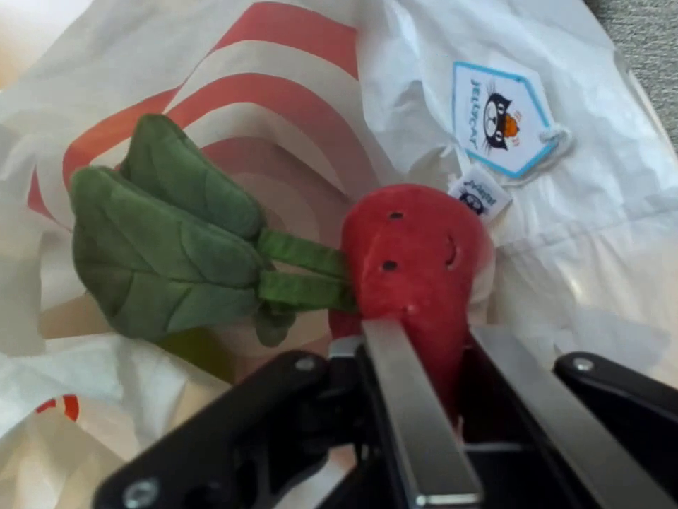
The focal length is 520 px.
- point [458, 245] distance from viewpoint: 5.2 inches
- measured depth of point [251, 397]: 4.0 inches
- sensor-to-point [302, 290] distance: 6.3 inches
